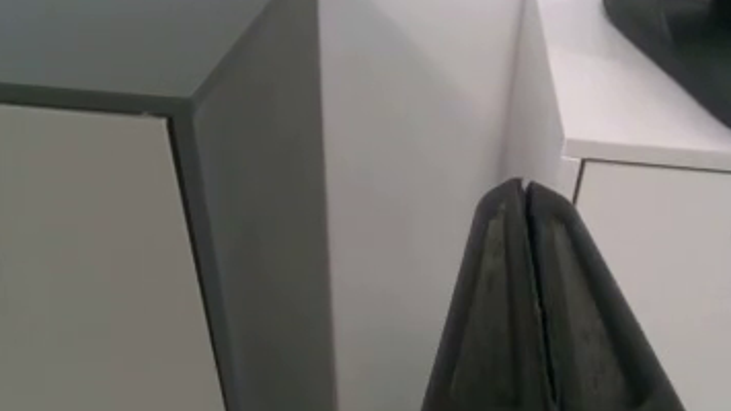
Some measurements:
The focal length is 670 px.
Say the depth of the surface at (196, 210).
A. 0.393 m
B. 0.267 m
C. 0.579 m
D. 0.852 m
B. 0.267 m

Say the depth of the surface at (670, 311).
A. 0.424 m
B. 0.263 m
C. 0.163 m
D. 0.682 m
B. 0.263 m

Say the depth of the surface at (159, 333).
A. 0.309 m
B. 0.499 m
A. 0.309 m

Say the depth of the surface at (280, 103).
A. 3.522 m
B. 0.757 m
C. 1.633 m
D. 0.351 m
D. 0.351 m

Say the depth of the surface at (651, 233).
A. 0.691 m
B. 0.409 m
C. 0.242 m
C. 0.242 m

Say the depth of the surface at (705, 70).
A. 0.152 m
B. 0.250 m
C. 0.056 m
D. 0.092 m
B. 0.250 m

